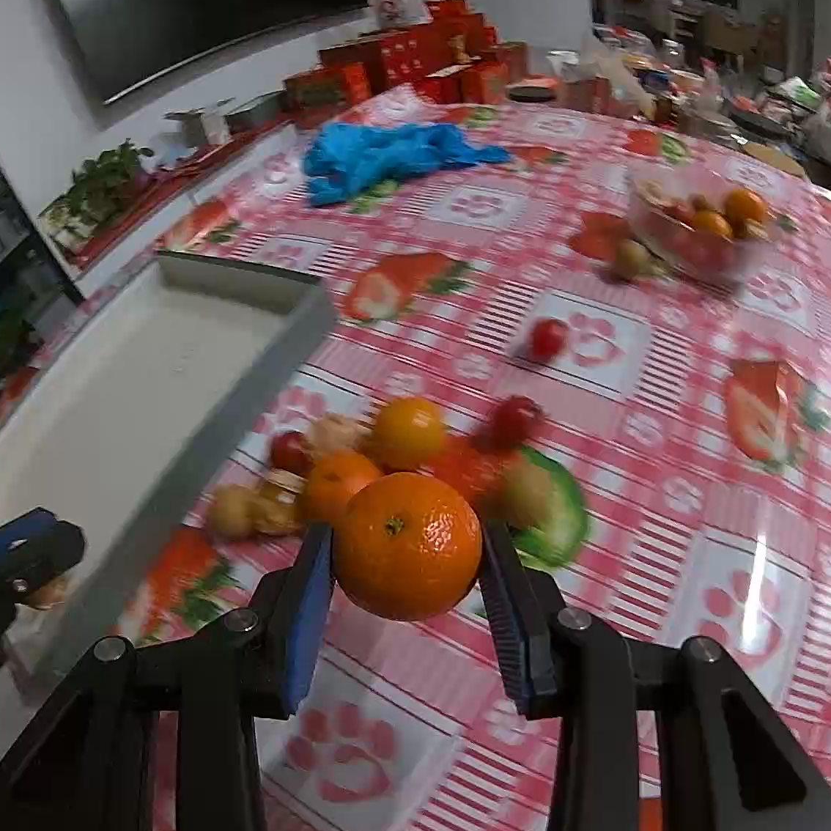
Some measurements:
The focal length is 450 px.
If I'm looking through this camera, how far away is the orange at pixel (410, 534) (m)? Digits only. 0.100
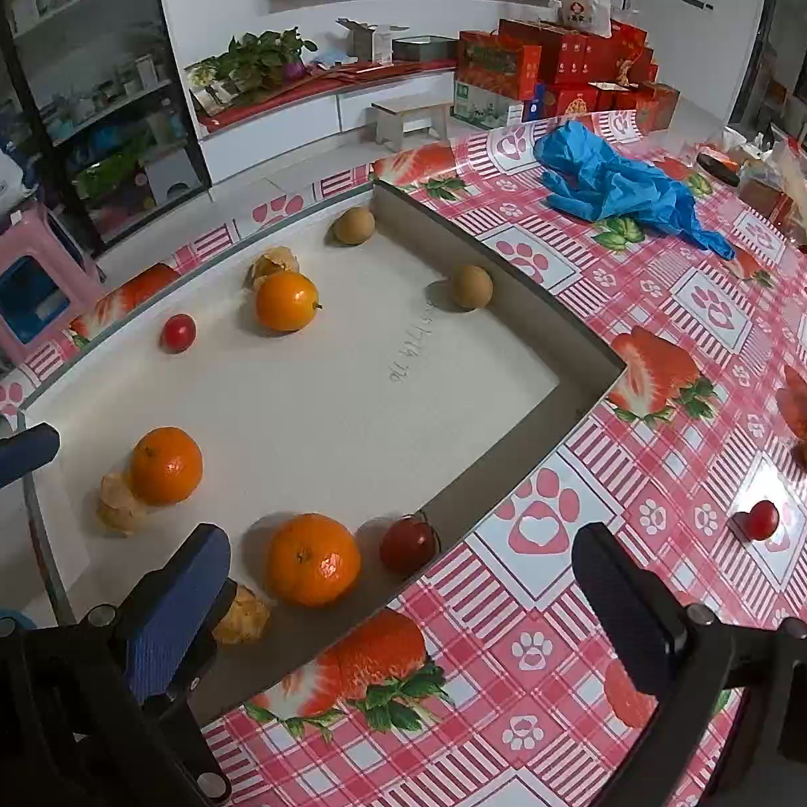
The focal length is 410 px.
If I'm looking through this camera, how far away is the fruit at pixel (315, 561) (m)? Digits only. 0.141
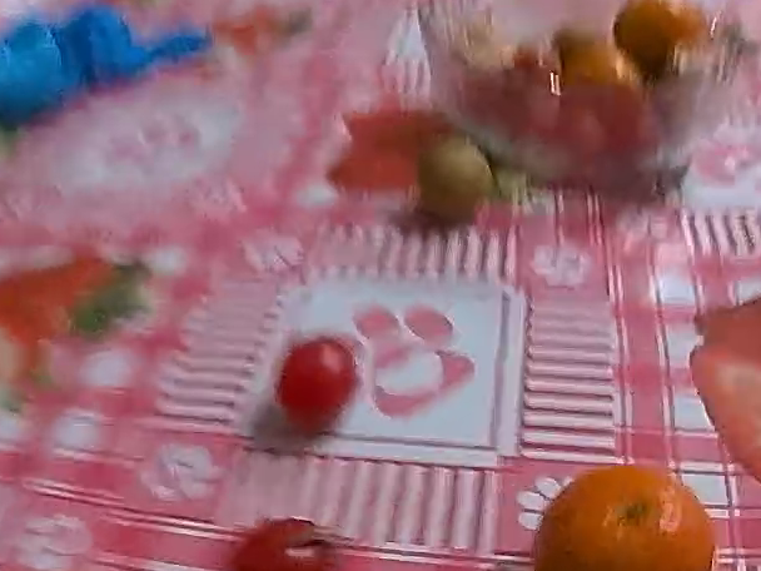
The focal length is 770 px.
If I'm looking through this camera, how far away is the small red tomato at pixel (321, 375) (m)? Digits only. 0.197
